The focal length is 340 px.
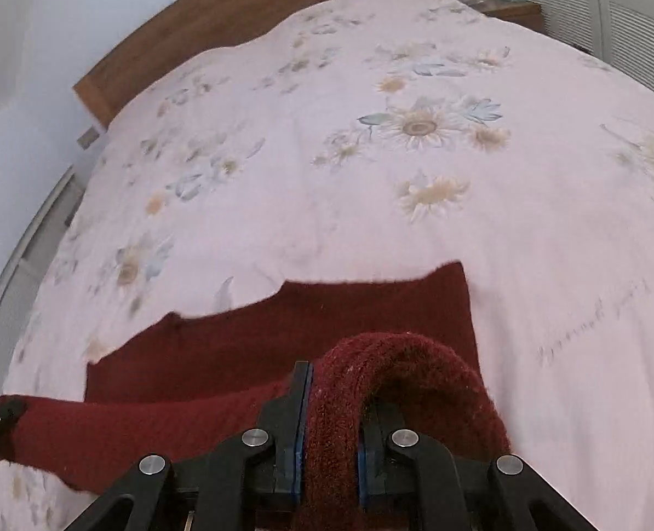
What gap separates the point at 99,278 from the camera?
0.605 metres

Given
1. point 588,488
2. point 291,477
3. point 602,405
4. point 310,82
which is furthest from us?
point 310,82

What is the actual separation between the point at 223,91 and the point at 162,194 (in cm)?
48.4

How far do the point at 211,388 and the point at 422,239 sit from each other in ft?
0.852

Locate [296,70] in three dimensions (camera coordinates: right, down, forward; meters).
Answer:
(-0.091, -0.570, 0.870)

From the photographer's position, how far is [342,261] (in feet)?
1.170

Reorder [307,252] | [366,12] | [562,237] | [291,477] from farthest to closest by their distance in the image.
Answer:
[366,12], [307,252], [562,237], [291,477]

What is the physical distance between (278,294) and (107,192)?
0.958m

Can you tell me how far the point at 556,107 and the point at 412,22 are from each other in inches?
27.06

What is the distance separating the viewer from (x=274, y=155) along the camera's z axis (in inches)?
22.62

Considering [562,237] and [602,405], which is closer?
[602,405]

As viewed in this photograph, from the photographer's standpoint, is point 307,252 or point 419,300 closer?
point 419,300

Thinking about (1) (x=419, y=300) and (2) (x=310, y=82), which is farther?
(2) (x=310, y=82)

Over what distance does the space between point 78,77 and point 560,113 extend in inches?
82.68

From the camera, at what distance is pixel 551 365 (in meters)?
0.211

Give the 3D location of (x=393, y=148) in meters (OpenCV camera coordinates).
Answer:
(0.092, -0.163, 0.445)

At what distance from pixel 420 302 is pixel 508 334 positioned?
0.259 feet

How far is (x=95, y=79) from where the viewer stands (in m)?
1.298

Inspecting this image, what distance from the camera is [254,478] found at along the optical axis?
6.5 centimetres

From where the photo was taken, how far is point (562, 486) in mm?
155

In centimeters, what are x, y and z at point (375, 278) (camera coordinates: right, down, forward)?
(4.7, 1.3, 32.5)

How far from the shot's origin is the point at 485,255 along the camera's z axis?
0.290 metres

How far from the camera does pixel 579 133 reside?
1.079 ft
